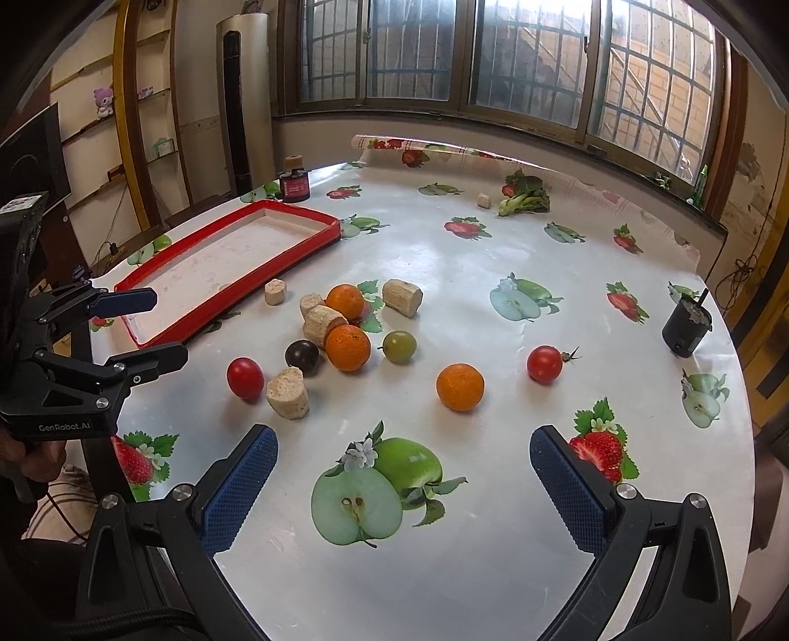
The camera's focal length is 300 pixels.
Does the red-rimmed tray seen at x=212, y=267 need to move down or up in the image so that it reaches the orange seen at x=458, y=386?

Down

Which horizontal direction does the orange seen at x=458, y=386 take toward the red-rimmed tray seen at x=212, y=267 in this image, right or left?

Left

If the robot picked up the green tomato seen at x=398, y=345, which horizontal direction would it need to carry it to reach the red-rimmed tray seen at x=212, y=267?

Left

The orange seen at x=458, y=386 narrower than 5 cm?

Yes

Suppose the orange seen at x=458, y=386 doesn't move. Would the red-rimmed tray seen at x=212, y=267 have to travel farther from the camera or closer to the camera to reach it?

Closer

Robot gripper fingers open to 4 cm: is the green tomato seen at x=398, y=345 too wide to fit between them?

No

